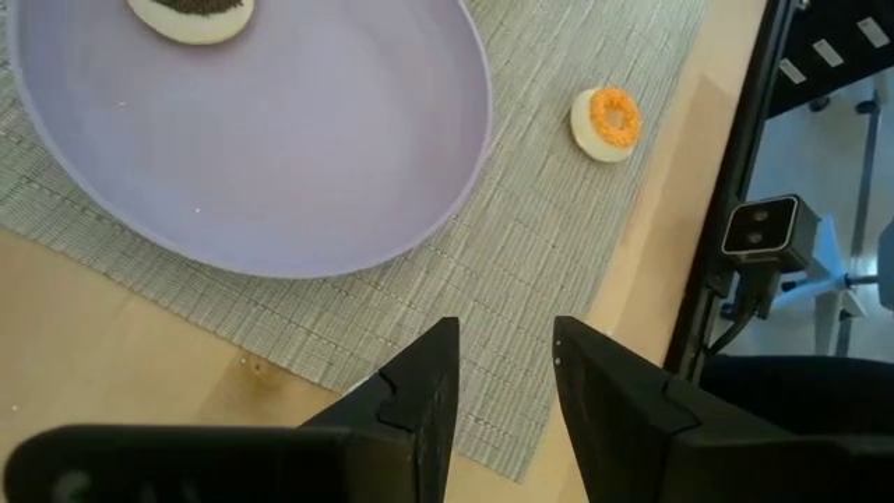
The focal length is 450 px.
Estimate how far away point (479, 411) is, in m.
0.229
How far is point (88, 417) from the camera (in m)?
0.169
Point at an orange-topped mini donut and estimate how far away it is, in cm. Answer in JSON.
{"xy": [606, 123], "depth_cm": 27.2}
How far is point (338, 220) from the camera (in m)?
0.213
